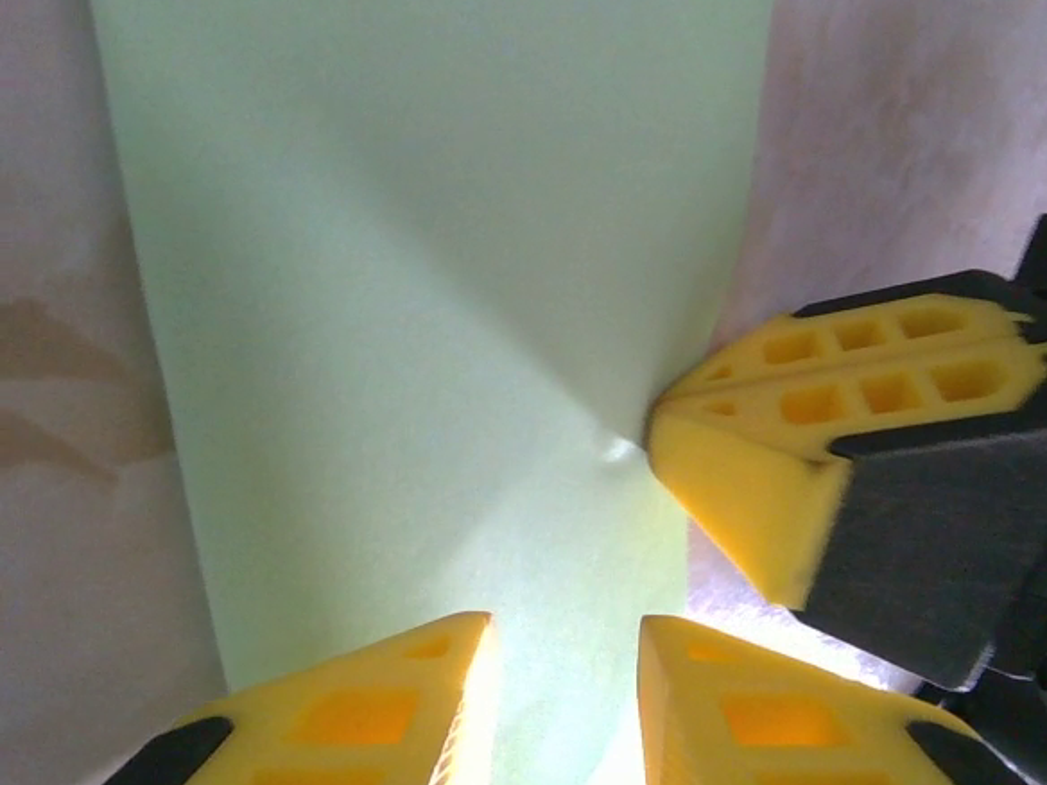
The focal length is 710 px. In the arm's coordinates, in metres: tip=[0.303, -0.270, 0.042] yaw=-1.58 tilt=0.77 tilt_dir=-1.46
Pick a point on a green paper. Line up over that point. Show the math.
Green paper: pixel (436, 187)
Going straight down, the gripper lands at: (451, 564)
Offset right in the image ≈ -0.001 m
Offset up in the image ≈ 0.057 m
Image right, in the arm's axes = (cos(yaw), sin(yaw)) = (cos(-1.58), sin(-1.58)) = (-0.009, -1.000)
Image up, in the arm's axes = (-sin(yaw), cos(yaw)) = (1.000, -0.009)
Move = offset right × image right + offset up × image up = -0.001 × (-0.009, -1.000) + 0.057 × (1.000, -0.009) = (0.057, 0.000) m
Goal = tip + move = (0.303, -0.270) + (0.057, 0.000) = (0.360, -0.270) m
Distance to move = √(0.057² + 0.000²) = 0.057 m
Lined up to begin with (within 0.02 m)? 0.057 ≥ 0.02, so no
